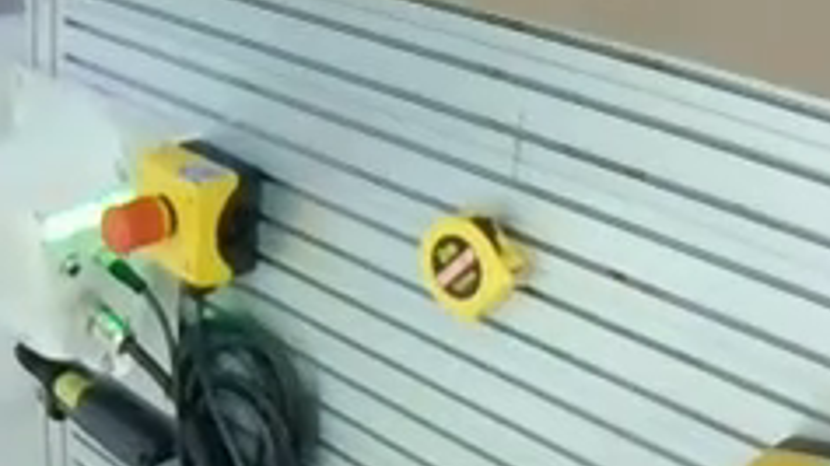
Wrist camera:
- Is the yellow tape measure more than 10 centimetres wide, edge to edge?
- No
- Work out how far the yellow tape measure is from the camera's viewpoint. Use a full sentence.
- Looking through the camera, the yellow tape measure is about 73.7 centimetres away.
